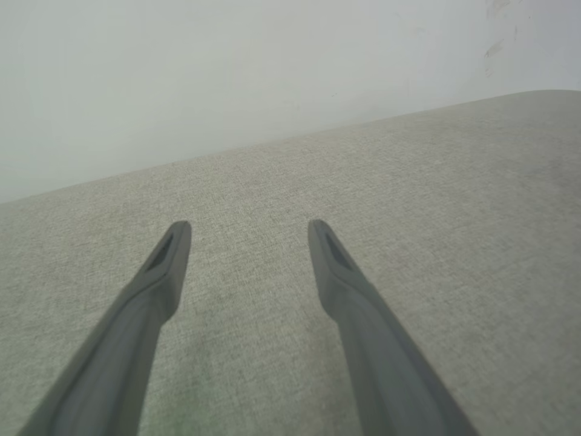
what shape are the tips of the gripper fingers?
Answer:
rounded and narrow
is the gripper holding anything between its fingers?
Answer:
no, it's empty
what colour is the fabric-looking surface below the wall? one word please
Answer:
grey
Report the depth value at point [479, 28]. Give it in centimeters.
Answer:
~56.9 centimetres
